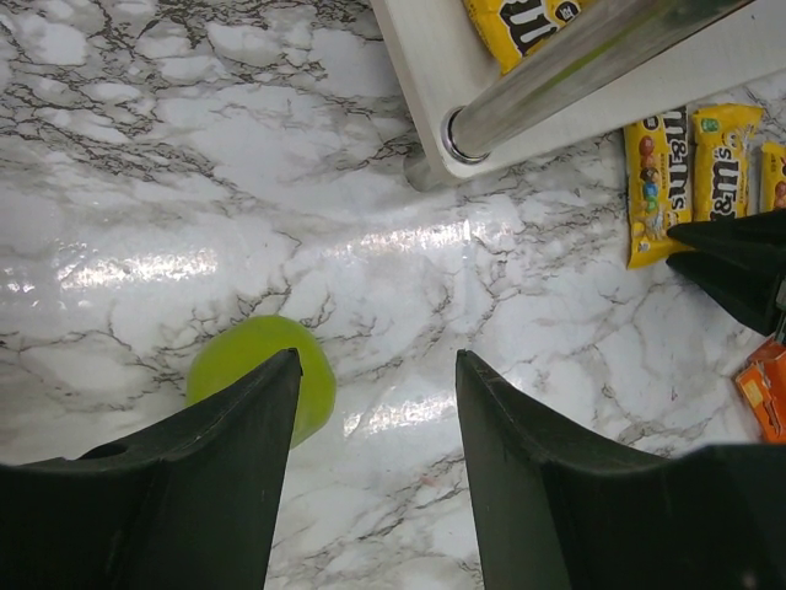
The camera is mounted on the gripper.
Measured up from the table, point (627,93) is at 7 cm.
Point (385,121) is 0 cm above the table.
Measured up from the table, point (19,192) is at 0 cm.
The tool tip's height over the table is 14 cm.
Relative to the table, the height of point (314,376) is 5 cm.
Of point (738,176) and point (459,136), point (459,136) is higher.
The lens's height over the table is 29 cm.
